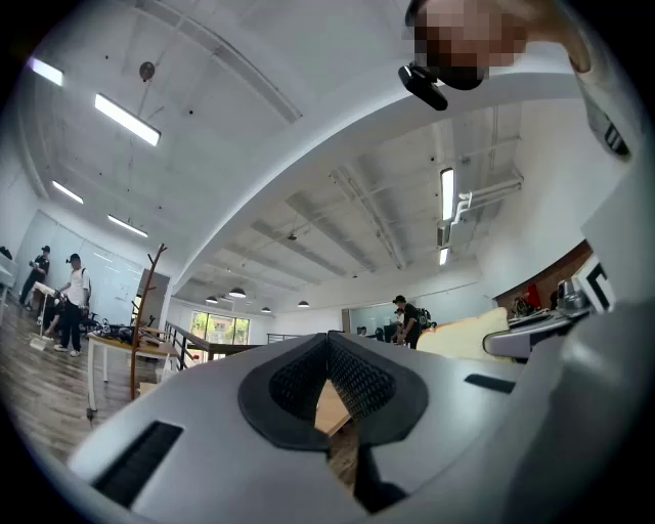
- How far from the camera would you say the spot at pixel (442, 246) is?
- It's about 3.58 m away.
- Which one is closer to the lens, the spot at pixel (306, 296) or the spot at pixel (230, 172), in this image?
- The nearer one is the spot at pixel (230, 172).
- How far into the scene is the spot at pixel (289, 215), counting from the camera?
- It's 3.69 m away.
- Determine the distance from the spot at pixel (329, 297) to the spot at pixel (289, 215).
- They're about 4.49 m apart.
